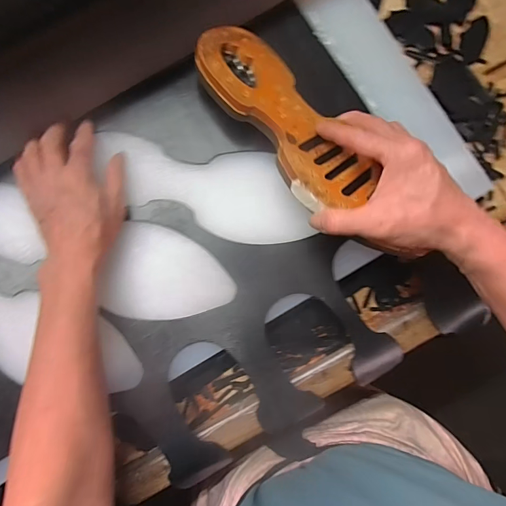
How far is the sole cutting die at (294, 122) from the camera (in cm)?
35.9
